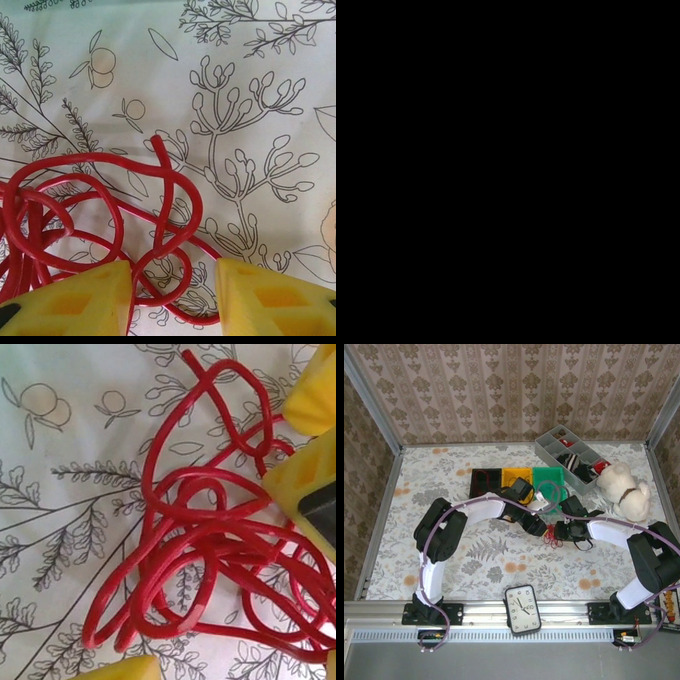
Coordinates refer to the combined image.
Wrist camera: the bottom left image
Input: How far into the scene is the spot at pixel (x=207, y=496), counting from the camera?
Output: 0.137 meters
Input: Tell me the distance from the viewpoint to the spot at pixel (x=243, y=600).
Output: 0.135 meters
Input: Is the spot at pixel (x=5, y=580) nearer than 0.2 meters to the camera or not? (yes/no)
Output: Yes
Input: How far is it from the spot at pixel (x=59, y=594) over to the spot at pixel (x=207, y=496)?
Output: 0.052 meters
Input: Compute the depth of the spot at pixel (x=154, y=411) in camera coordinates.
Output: 0.135 meters
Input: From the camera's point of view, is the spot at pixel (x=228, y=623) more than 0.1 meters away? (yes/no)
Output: Yes
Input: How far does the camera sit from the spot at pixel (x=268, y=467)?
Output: 0.146 meters
